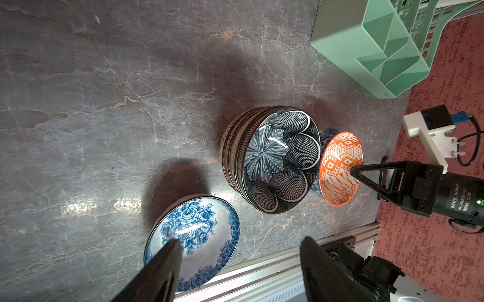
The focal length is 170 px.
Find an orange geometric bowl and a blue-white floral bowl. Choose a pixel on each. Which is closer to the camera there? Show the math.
Orange geometric bowl: pixel (341, 156), depth ~ 31.8 cm
Blue-white floral bowl: pixel (202, 221), depth ~ 25.7 cm
Compare the depths: 25.7 < 31.8
Closer to the camera: blue-white floral bowl
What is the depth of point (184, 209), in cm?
23.7
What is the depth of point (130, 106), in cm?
19.4
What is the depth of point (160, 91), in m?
0.206
